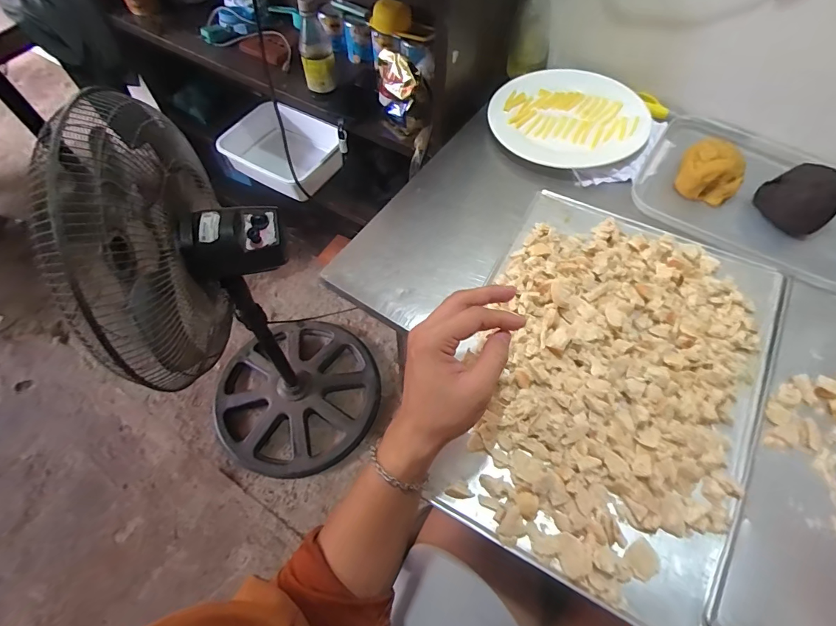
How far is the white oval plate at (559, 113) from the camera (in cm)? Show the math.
Edge pixels: (487, 110), (653, 121)
Physical size ≈ 27.9 cm
Apparent size = sqrt((653 - 487)^2 + (121 - 110)^2) = 166 px
Focal length ≈ 410 px
Depth = focal length * physical size / apparent size = 410 * 27.9 / 166 = 68.9 cm
